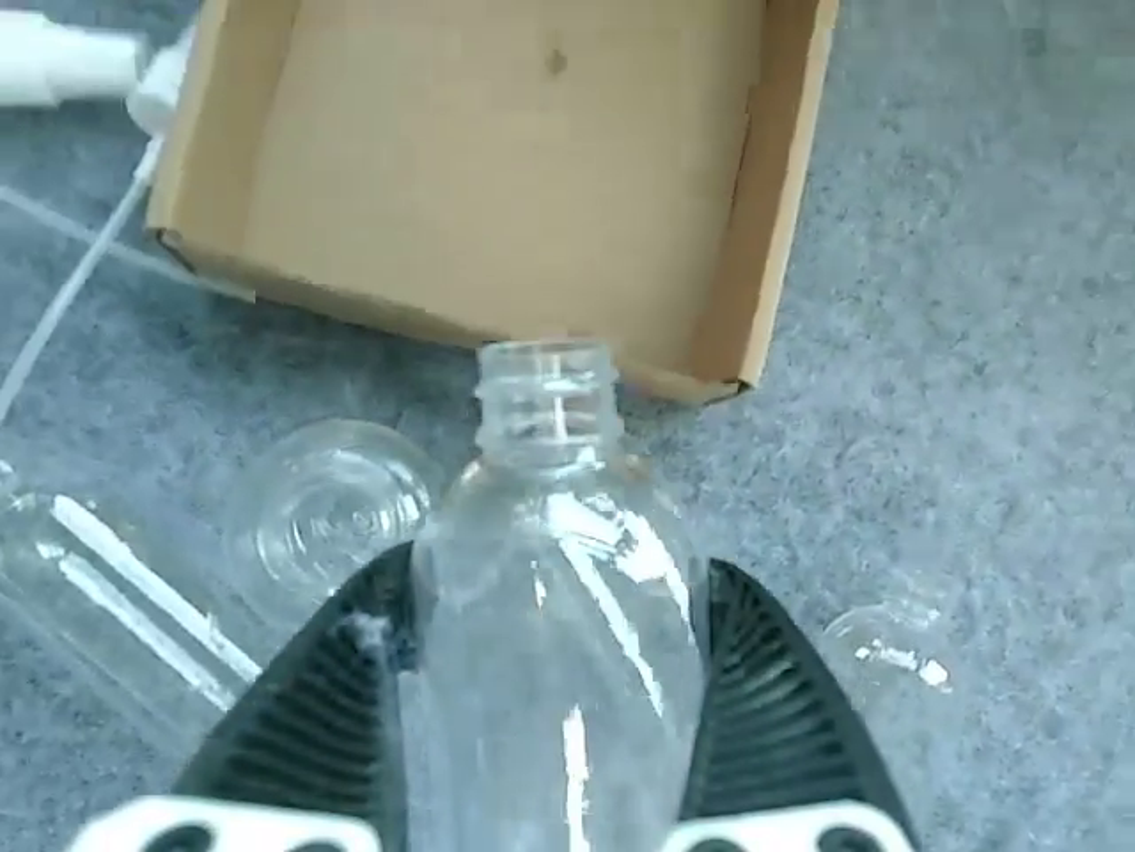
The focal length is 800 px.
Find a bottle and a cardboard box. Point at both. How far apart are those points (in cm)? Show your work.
Bottle: pixel (561, 577), depth: about 10.7 cm
Cardboard box: pixel (470, 173), depth: about 24.0 cm
Difference across the image: about 10.1 cm
Depth difference = 24.0 - 10.7 = 13.3 cm
Total distance = sqrt(difference across the image^2 + depth difference^2) = sqrt(10.1^2 + 13.3^2) = 16.7 cm
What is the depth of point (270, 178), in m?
0.23
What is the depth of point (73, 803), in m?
0.21
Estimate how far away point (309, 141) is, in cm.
23.4
